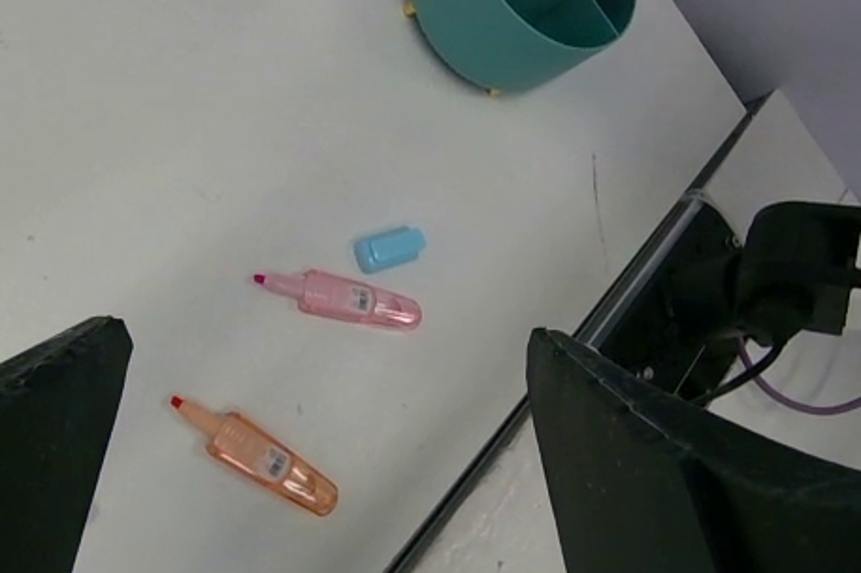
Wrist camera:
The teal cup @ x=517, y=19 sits 37.4 cm from the gripper's fingertips.
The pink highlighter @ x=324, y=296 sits 30.5 cm from the gripper's fingertips.
